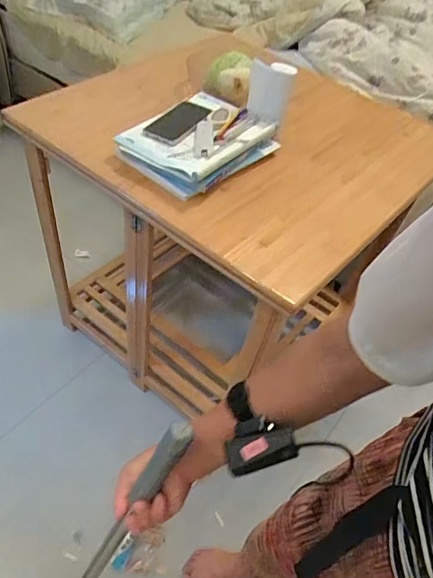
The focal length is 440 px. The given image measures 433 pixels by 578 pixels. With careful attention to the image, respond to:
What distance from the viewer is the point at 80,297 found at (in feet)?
5.117

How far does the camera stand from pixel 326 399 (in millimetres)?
437

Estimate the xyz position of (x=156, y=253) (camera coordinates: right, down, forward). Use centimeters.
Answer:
(-22.9, -12.4, 165.3)

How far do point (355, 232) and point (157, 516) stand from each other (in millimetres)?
660

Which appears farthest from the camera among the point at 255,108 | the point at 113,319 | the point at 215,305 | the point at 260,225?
the point at 215,305

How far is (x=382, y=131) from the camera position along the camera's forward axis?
125.9 cm

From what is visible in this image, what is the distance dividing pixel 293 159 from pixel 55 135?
61.7cm

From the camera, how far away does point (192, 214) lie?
88.2 centimetres

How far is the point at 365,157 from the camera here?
1121 mm

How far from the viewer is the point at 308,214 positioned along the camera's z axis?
0.920m

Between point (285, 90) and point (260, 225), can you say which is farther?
point (285, 90)

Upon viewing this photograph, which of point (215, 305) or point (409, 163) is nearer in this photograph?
point (409, 163)

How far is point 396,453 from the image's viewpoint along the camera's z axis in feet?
1.468

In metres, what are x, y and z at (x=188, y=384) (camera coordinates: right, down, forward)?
(-0.094, 0.322, 1.420)

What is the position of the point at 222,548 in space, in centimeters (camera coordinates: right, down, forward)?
(1.7, 73.8, 114.4)

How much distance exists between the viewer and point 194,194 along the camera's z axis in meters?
0.915

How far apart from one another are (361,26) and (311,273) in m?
1.417

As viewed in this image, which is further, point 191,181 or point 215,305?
point 215,305

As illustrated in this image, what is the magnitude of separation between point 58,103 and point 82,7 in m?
1.547

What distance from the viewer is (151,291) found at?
168.7 cm

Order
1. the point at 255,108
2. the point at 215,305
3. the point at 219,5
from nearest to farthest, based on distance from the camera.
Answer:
1. the point at 255,108
2. the point at 215,305
3. the point at 219,5

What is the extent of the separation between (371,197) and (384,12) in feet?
4.170

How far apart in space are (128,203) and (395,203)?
56.2 cm
